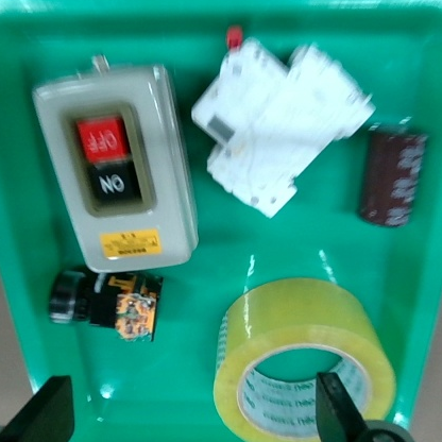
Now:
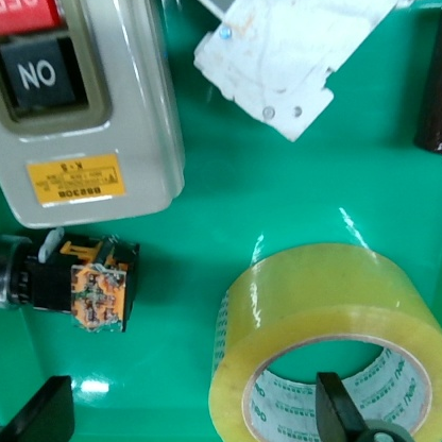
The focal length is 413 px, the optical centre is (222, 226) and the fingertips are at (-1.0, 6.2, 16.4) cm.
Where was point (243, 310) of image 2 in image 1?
[238, 326]
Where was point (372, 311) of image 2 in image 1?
[327, 329]
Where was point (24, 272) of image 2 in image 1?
[84, 299]
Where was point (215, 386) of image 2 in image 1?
[218, 381]
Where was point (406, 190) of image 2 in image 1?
[353, 243]
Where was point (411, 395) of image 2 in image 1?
[360, 389]
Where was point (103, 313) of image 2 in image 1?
[138, 328]
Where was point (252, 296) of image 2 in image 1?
[244, 316]
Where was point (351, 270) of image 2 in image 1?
[314, 299]
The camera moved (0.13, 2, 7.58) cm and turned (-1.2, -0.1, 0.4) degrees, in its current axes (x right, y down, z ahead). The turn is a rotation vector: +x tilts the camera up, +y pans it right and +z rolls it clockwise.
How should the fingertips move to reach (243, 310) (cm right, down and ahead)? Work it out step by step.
In image 1: (238, 326)
Lens distortion: small
With the camera's turn undone = (238, 326) rotated by (1.2, 0.1, -0.4) degrees = (239, 317)
Shift in y = 317 - 310 = 7 px, too small to triangulate
Estimated depth ~ 18.0 cm
Right of the camera = (x - centre x) * depth / focal length = (243 - 222) * 18.0 / 413 = 0.9 cm
Down from the camera = (y - centre y) * depth / focal length = (310 - 226) * 18.0 / 413 = 3.7 cm
Offset = (right, down, depth) - fingertips = (0.9, 3.7, 18.0) - (-1.0, 6.2, 16.4) = (1.9, -2.5, 1.6) cm
Would closing now pinch that exact spot? no
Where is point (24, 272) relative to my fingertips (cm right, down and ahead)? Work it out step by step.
In image 1: (84, 299)
Lens distortion: small
With the camera's turn undone = (84, 299) rotated by (1.2, 0.1, -0.4) degrees = (86, 291)
Shift in x = 86 - 24 = 62 px
Pixels from centre = 86 - 222 = -136 px
Depth = (focal length * move right - pixels from centre * move ahead) / shift = (413 * 0.13 - (-136) * 7.58) / 62 = (53.69 - (-1030.88)) / 62 = 1084.57 / 62 = 17.5 cm
Right of the camera = (x - centre x) * depth / focal length = (24 - 222) * 17.5 / 413 = -8.4 cm
Down from the camera = (y - centre y) * depth / focal length = (272 - 226) * 17.5 / 413 = 1.9 cm
Offset = (right, down, depth) - fingertips = (-8.4, 1.9, 17.5) - (-1.0, 6.2, 16.4) = (-7.4, -4.3, 1.1) cm
Would closing now pinch that exact spot? no
